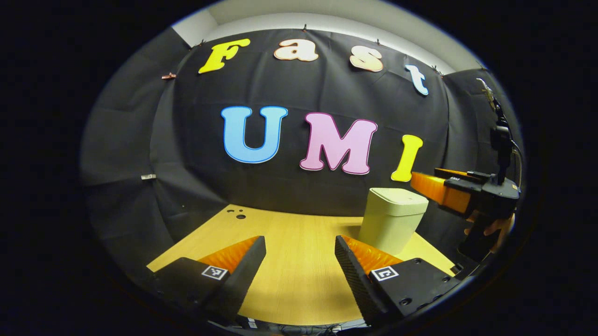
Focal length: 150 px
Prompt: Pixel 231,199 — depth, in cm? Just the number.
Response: 80.5

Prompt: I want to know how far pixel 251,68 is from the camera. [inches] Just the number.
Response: 23.0

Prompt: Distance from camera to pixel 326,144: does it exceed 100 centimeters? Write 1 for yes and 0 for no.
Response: 0

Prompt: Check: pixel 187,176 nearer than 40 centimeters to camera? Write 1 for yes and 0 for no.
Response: 0

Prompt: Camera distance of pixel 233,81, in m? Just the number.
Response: 0.604

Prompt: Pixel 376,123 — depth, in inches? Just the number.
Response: 24.9

